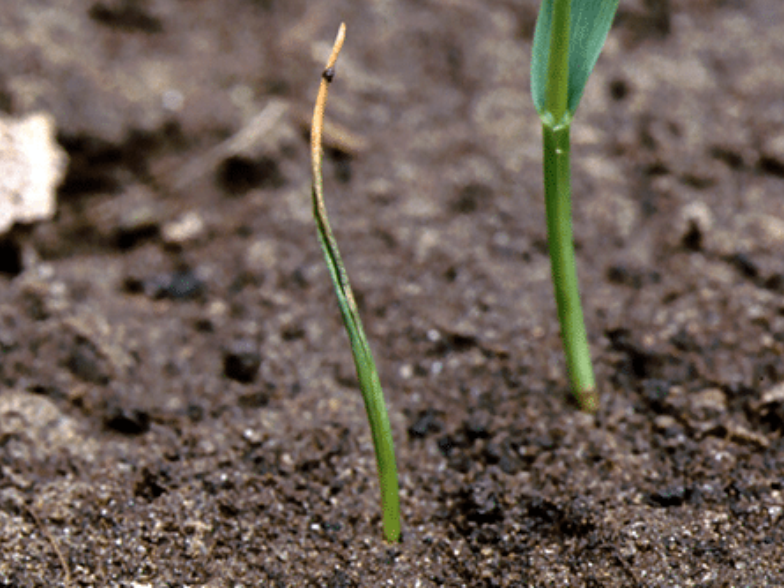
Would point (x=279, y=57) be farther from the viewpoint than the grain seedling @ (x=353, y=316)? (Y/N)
Y
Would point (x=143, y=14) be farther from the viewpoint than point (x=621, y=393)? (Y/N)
Y
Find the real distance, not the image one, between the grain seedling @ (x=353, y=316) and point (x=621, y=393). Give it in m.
approx. 0.045 m
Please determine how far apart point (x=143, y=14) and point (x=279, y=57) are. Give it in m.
approx. 0.025 m
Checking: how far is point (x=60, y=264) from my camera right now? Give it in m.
approx. 0.197 m
